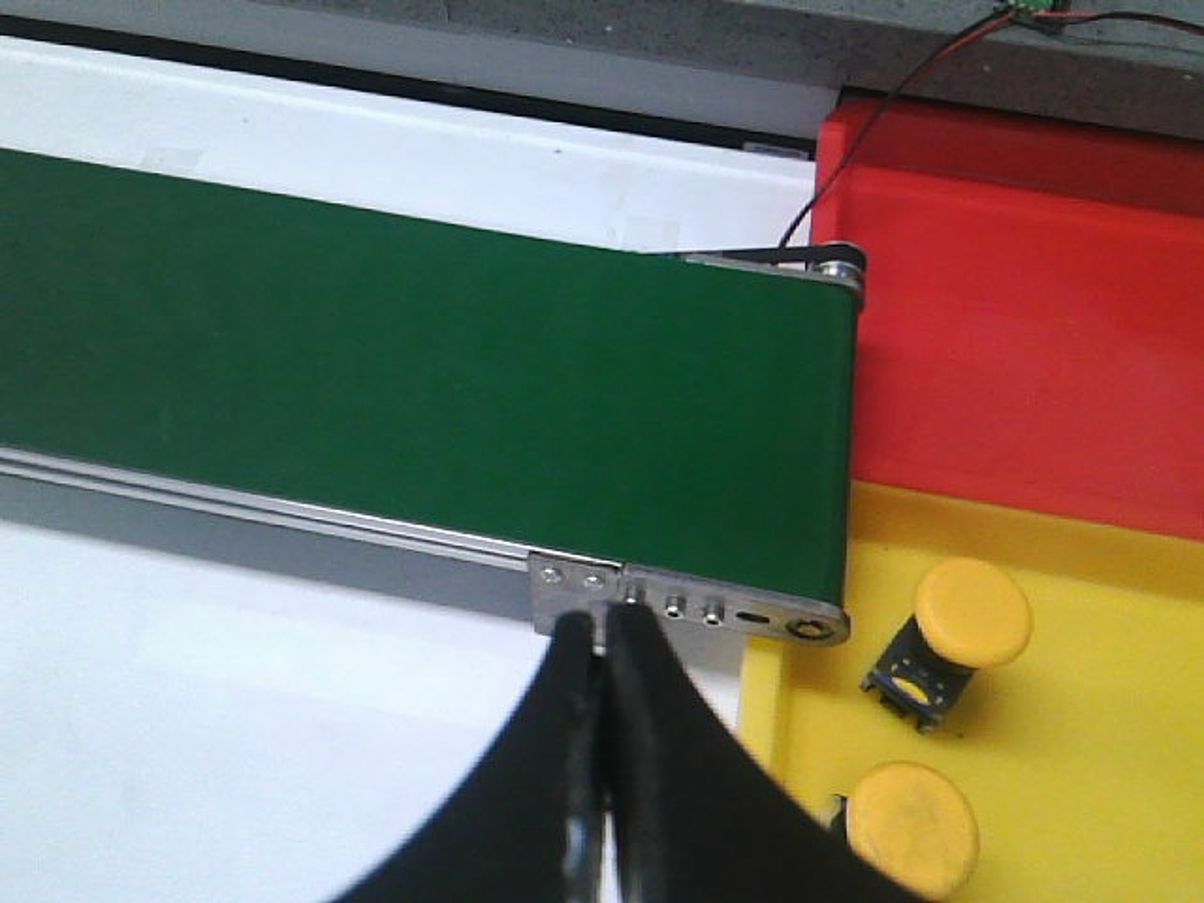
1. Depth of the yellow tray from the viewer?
36 centimetres.
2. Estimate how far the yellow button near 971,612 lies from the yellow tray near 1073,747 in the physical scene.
10 centimetres.
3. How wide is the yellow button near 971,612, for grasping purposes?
4 centimetres.
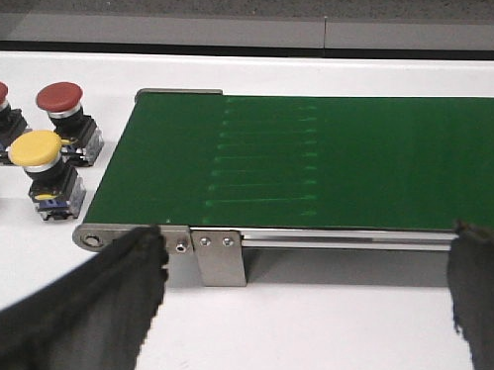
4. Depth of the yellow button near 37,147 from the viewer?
38 centimetres.
